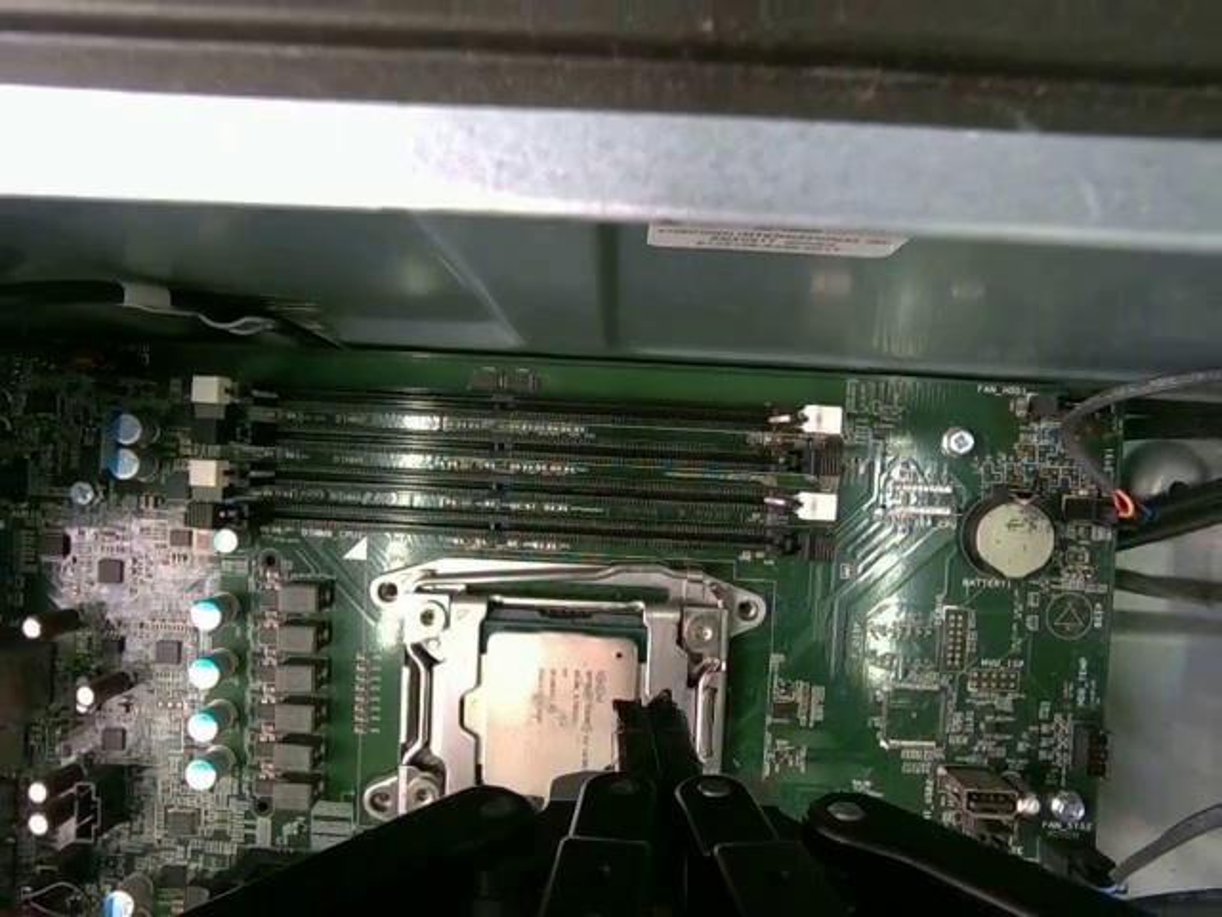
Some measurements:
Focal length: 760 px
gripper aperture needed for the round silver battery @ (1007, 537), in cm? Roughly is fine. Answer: My estimate is 2 cm.
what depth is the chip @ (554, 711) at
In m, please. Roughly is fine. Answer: It's roughly 0.19 m from the lens.
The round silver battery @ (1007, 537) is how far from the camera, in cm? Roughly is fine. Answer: The depth is 19 cm.
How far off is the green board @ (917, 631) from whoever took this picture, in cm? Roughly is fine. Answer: Roughly 20 cm from the viewpoint.
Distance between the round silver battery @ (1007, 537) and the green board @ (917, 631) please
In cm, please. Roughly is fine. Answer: Roughly 3 cm in a straight line.
